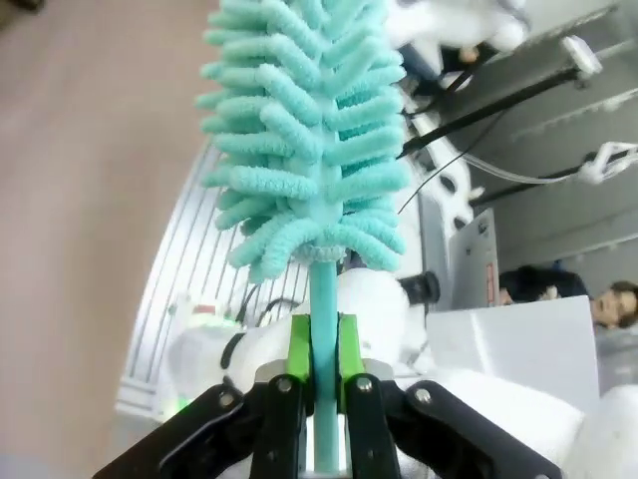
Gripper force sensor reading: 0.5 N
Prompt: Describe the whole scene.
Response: A black gripper with bright green fingertips grips the handle of a fluffy teal duster. Behind it are a ridged silvery metal surface, white robotic-looking equipment and some cables, with a plain brownish floor on the left. Part of a person with dark hair is visible at the right edge.

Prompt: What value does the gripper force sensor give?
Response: 0.5 N

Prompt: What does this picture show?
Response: A robot gripper holds a fluffy teal duster upright in front of a cluttered workspace with white equipment.

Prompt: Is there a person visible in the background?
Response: Yes, a person can be seen at the right side.

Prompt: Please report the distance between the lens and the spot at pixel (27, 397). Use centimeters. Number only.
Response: 29.7

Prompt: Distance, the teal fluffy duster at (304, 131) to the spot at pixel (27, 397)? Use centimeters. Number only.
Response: 44.6

